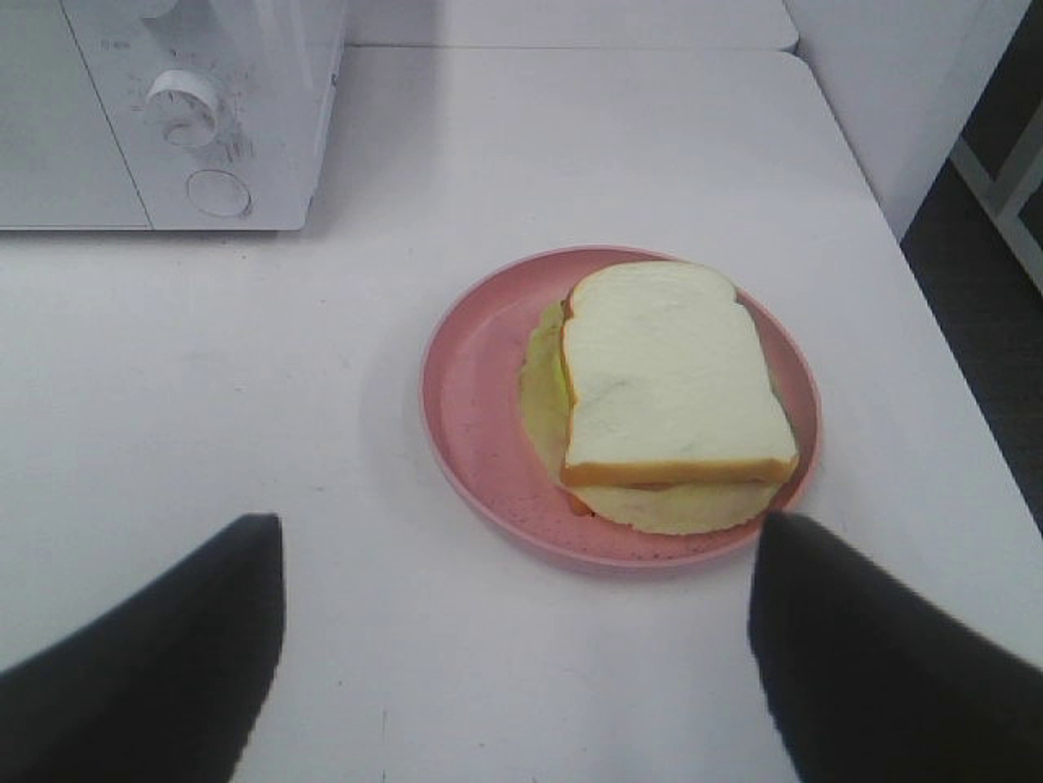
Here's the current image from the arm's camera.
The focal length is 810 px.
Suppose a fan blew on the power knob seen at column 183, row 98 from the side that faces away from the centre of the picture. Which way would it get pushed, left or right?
Right.
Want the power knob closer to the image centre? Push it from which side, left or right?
Left.
